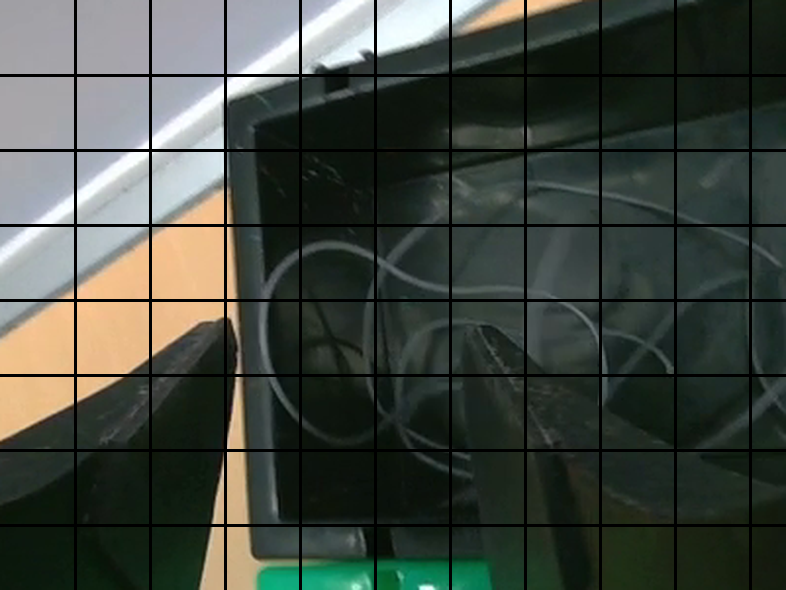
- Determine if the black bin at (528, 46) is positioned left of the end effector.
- no
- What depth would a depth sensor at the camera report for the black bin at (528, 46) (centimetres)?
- around 17.6 centimetres
